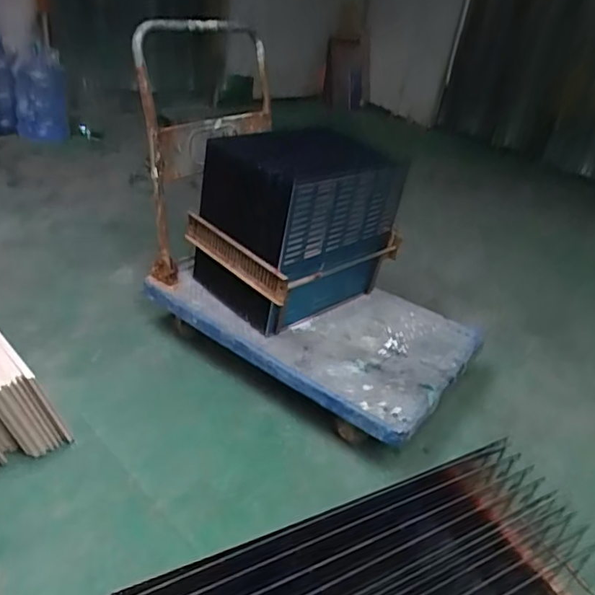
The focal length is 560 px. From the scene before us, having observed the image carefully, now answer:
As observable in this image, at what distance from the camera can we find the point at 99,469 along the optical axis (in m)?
1.229

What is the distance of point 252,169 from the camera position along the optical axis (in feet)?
4.439

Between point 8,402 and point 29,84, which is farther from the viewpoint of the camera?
point 29,84

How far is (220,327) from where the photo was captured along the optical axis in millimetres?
1473

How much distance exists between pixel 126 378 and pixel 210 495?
0.413 m

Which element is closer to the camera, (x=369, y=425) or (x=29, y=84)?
(x=369, y=425)

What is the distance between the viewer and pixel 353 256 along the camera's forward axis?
156.4 cm

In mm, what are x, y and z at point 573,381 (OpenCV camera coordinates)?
(858, 261, 1737)

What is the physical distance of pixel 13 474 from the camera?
1.160 metres

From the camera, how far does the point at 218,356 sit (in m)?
1.523

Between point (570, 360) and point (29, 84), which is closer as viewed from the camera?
point (570, 360)

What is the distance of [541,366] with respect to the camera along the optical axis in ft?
5.863

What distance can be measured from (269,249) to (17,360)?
1.998 feet

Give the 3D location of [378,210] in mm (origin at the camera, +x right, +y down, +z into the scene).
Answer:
(222, -238, 1520)

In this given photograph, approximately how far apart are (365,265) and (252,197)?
1.438ft

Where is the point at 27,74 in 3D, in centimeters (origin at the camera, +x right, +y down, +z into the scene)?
(-123.0, -101.3, 251.9)

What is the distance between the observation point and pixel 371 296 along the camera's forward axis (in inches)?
68.15

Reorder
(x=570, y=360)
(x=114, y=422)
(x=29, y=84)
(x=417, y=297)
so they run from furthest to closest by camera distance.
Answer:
(x=29, y=84), (x=417, y=297), (x=570, y=360), (x=114, y=422)

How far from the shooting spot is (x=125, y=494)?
46.87 inches

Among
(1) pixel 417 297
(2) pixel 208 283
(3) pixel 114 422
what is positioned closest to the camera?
(3) pixel 114 422

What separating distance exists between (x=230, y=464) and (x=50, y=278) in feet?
2.367

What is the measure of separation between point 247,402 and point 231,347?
0.151 metres

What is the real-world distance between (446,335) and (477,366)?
22.0 centimetres
